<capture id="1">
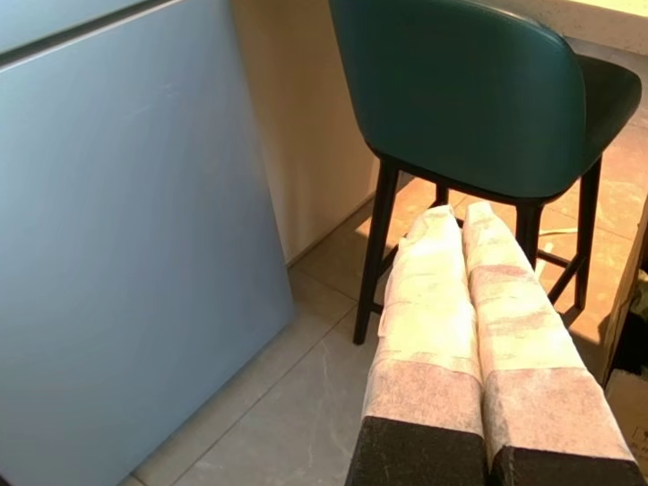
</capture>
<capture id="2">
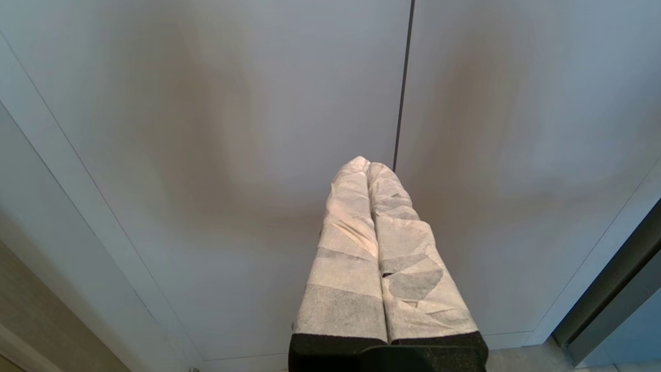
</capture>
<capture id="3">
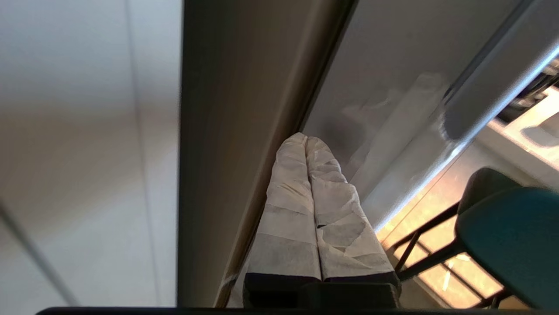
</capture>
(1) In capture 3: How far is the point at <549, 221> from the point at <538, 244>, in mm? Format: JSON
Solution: {"answer_mm": 66}
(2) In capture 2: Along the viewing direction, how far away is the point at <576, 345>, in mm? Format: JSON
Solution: {"answer_mm": 1012}
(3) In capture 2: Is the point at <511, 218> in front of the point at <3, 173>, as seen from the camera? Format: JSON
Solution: {"answer": false}
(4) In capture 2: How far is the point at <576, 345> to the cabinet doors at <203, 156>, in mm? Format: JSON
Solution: {"answer_mm": 1146}
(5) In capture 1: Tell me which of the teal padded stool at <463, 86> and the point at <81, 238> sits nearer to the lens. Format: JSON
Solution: {"answer": "teal padded stool at <463, 86>"}
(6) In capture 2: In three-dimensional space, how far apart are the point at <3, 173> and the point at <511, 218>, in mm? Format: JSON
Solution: {"answer_mm": 813}
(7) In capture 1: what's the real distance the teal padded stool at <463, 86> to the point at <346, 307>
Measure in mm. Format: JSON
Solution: {"answer_mm": 777}
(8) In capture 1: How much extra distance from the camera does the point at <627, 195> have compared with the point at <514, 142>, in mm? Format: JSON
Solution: {"answer_mm": 900}
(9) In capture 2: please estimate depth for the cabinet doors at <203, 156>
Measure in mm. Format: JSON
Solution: {"answer_mm": 539}
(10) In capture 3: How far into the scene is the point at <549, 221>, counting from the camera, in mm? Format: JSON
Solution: {"answer_mm": 625}
